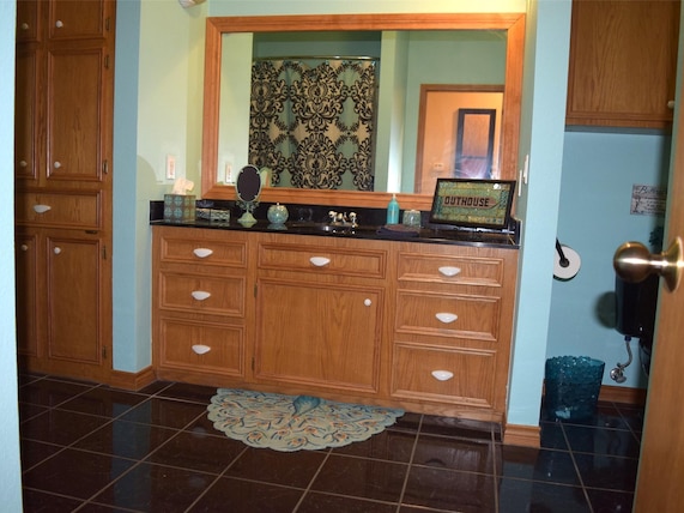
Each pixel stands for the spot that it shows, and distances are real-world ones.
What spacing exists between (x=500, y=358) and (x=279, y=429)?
104 centimetres

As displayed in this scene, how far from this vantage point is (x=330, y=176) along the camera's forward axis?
346cm

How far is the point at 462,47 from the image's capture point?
10.6ft

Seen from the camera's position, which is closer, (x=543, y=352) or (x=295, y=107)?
(x=543, y=352)

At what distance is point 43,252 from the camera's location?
3134 mm

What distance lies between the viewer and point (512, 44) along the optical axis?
3.14m

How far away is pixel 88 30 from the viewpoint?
9.72 feet

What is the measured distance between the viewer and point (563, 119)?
2.46 metres

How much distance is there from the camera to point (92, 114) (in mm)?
2990

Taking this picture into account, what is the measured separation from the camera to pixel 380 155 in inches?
134

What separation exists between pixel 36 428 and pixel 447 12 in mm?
2801

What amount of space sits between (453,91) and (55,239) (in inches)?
87.4

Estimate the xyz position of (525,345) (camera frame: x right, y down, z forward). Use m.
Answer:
(0.79, 0.38, 2.61)

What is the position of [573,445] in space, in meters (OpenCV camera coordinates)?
(1.01, 0.82, 2.65)

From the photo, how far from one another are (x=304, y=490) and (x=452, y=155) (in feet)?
6.29

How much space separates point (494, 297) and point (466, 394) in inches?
18.5

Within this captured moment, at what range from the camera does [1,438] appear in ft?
2.70

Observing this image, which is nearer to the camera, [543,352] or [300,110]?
[543,352]

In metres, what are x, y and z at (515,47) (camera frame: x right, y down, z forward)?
(0.90, -1.08, 3.13)

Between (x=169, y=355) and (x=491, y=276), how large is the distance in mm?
1700

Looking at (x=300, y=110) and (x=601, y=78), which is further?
(x=300, y=110)
